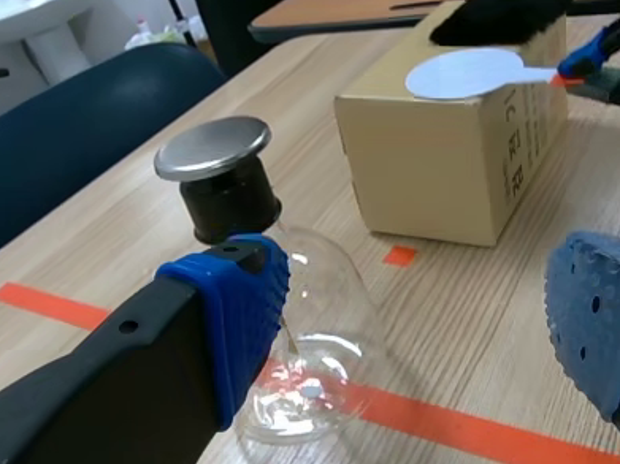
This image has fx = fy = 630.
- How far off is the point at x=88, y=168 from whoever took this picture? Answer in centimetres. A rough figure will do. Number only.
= 70
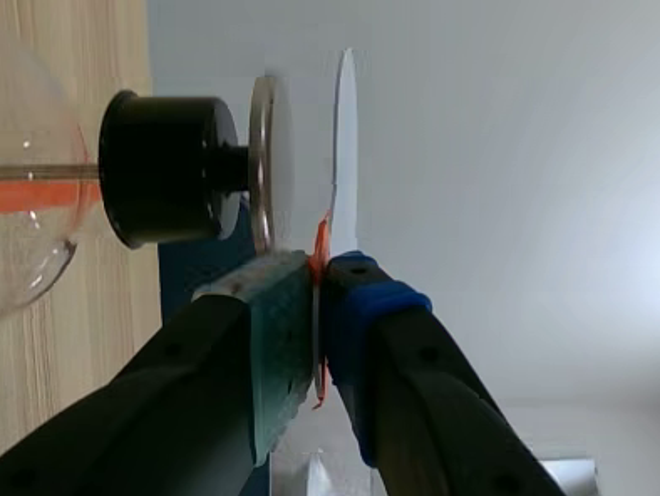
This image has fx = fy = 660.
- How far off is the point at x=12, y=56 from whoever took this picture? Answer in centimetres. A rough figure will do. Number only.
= 35
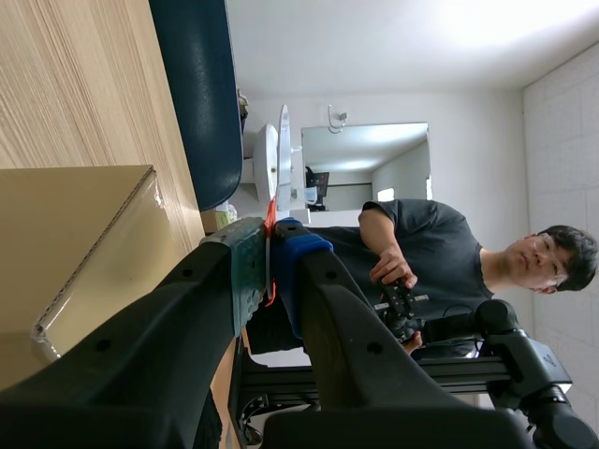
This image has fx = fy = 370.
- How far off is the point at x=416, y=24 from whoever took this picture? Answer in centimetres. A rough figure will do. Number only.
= 172
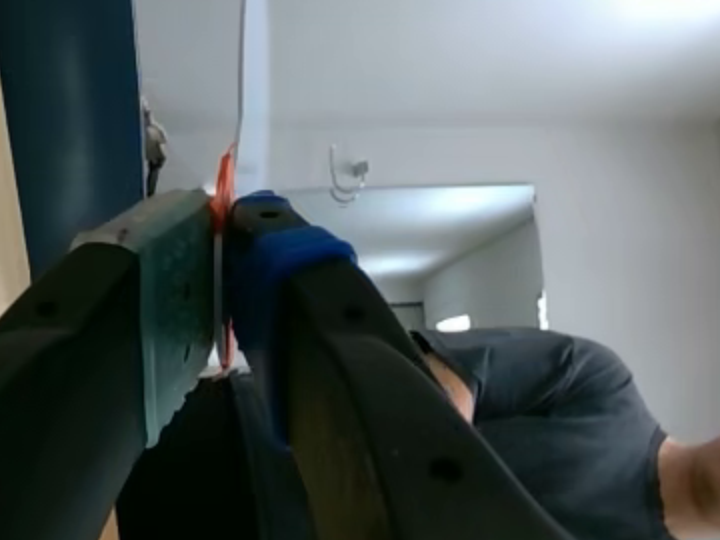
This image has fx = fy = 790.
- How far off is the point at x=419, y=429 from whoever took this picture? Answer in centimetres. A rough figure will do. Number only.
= 7
